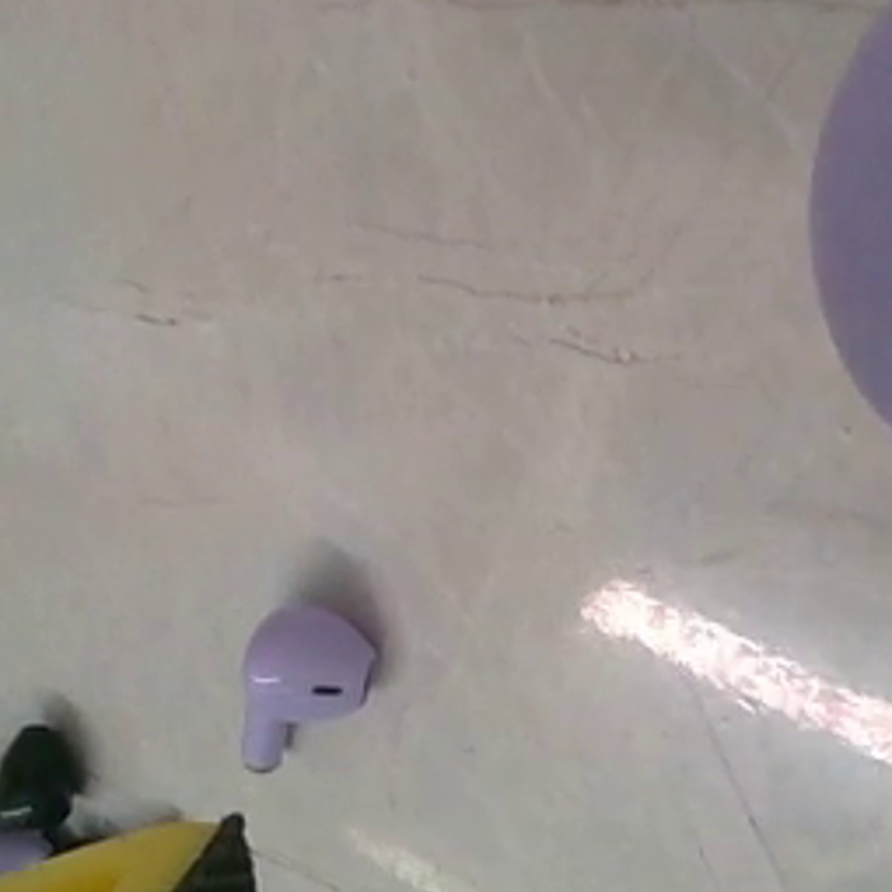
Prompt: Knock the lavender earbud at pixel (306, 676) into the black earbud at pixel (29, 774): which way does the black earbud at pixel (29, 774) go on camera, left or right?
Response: left

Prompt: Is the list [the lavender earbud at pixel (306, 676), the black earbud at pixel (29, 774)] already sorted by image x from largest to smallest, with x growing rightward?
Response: yes

